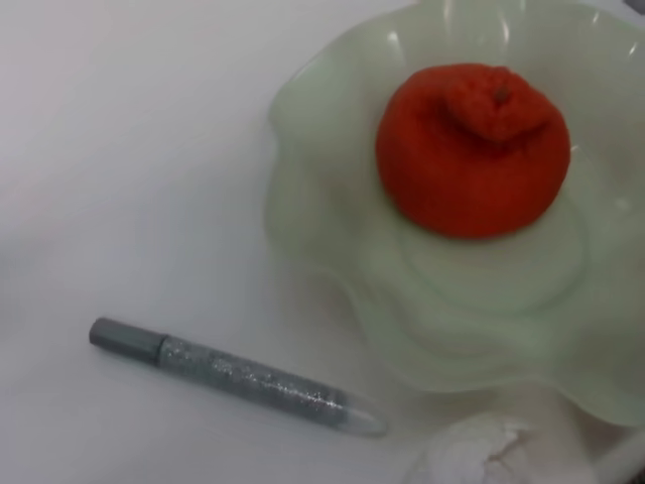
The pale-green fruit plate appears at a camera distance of 28.2 cm.
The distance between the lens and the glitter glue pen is 24.6 cm.
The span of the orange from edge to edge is 8.5 cm.
